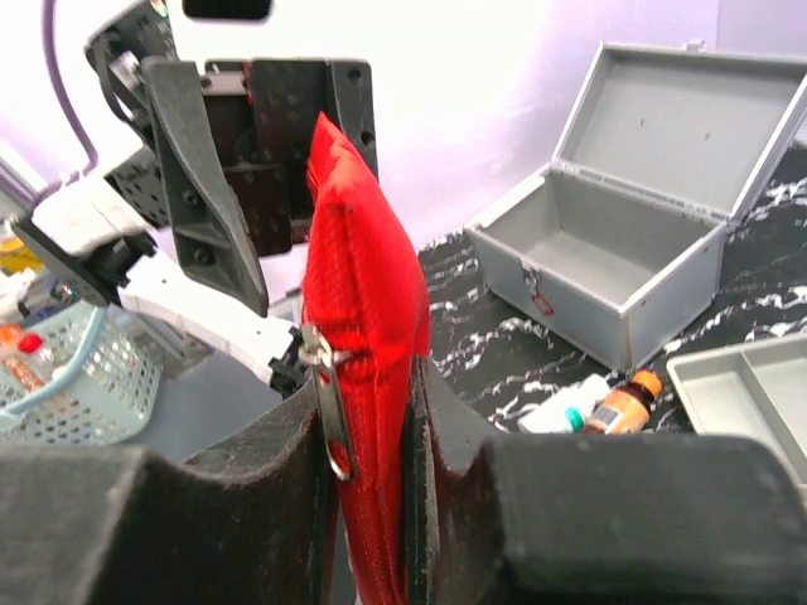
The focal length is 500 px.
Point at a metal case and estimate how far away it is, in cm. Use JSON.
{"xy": [603, 246], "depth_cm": 69.6}
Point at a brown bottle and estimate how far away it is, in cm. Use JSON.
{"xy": [623, 412], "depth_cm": 48.7}
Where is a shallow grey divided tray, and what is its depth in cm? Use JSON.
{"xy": [740, 390], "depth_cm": 50.0}
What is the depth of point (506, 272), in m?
0.64
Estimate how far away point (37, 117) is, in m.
0.62
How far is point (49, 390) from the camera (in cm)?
65.9
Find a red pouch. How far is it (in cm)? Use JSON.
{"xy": [366, 296], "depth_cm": 8.9}
